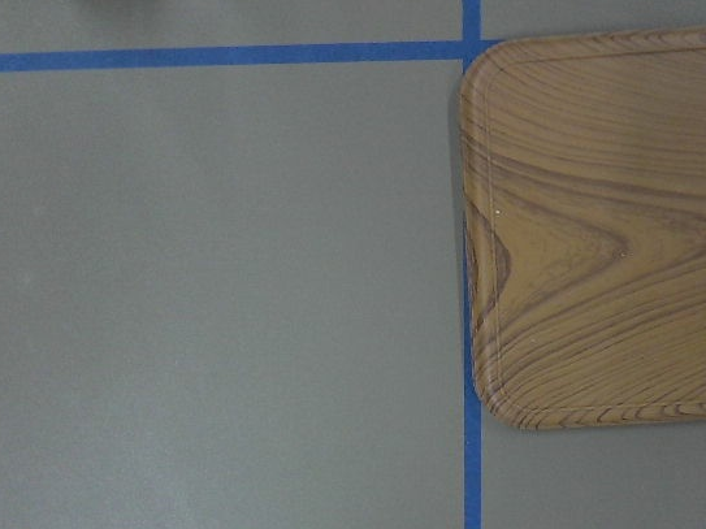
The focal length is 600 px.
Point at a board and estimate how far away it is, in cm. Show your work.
Position in the image: (642, 164)
Edge pixels: (638, 31), (657, 421)
Span in pixels = √((657 − 638)² + (421 − 31)²) = 390 px
Actual span ≈ 21.2 cm
Depth = focal length × actual span / span in pixels = 600 × 21.2 / 390 = 32.6 cm
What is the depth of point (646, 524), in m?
0.360
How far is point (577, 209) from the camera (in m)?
0.330
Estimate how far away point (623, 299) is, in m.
0.335
